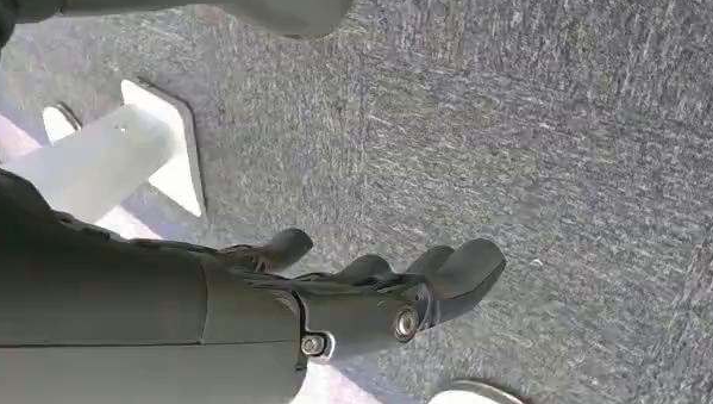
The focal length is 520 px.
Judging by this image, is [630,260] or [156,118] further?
[156,118]

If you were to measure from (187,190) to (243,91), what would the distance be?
472mm

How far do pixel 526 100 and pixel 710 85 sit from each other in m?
0.20

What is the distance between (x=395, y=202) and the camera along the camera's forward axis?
0.91 meters

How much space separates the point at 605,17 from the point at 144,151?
111.9cm

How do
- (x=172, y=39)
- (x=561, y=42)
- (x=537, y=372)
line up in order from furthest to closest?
(x=172, y=39)
(x=537, y=372)
(x=561, y=42)

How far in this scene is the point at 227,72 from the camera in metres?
1.10

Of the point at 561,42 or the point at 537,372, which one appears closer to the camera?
the point at 561,42

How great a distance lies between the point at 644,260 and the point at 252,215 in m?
0.90

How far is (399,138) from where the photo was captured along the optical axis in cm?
84.0

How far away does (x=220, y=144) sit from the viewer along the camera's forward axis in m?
1.25

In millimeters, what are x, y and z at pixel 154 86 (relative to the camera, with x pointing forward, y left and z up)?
(1366, 541, 309)

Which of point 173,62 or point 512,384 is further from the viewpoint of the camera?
point 173,62

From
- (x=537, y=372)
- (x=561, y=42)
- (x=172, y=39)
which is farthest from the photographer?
(x=172, y=39)

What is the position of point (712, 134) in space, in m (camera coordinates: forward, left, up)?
(0.537, -0.377, 0.072)

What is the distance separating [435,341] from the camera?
0.99 metres

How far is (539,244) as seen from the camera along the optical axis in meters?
0.74

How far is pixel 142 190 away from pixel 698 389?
5.378 ft

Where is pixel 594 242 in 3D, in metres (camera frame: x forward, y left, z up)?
(0.680, -0.315, -0.053)

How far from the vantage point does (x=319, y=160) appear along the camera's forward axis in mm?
1009

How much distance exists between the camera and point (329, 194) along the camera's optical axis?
103.6cm

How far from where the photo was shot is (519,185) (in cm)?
72.2

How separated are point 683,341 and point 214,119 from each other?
1.02 m
